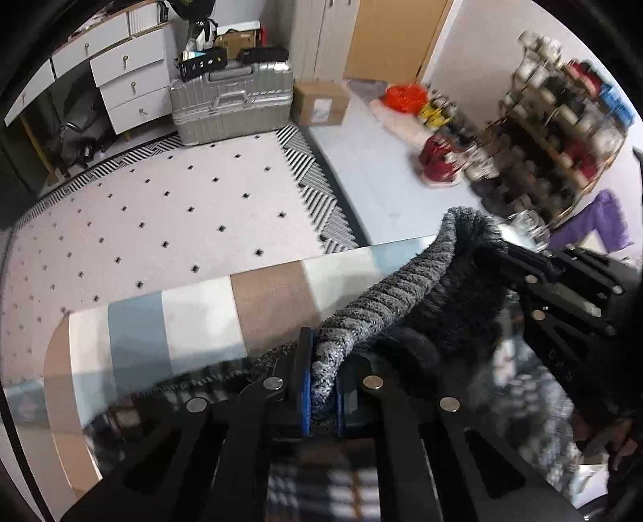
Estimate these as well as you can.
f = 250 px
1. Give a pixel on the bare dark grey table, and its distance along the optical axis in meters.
not found
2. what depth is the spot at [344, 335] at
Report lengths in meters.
0.108 m
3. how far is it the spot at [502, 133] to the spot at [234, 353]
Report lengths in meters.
1.489 m
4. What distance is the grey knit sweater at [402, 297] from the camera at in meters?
0.132 m
